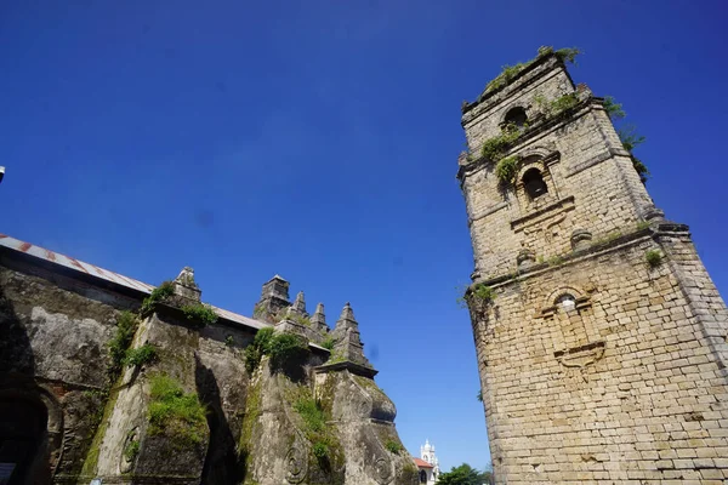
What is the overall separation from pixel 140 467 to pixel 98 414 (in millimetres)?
2317

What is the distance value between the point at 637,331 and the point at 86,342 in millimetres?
11813

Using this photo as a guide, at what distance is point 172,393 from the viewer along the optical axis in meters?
7.01

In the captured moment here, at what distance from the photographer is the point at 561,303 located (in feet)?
30.4

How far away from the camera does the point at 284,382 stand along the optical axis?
395 inches

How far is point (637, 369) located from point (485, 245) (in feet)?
17.5

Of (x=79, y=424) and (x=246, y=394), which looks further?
(x=246, y=394)

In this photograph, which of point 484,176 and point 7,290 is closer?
point 7,290

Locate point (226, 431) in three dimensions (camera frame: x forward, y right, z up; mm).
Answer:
(9461, -3582, -4908)

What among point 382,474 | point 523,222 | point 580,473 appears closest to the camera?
point 580,473

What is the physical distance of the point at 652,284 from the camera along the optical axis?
800cm

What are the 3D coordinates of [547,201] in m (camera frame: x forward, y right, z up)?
(11.05, 5.59, 1.24)

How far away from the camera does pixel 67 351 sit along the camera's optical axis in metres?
7.41

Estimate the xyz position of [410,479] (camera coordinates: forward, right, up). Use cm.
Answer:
(932, 120, -608)

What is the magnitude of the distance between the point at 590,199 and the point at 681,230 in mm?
2244

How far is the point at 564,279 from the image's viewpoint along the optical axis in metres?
9.42

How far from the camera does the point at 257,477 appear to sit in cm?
854

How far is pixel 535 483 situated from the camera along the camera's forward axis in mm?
8047

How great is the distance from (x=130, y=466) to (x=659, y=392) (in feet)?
32.0

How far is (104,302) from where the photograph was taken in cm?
840

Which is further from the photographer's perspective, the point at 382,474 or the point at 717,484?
the point at 382,474

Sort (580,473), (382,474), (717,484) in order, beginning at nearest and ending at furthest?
1. (717,484)
2. (580,473)
3. (382,474)

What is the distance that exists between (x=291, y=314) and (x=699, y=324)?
9.96 metres
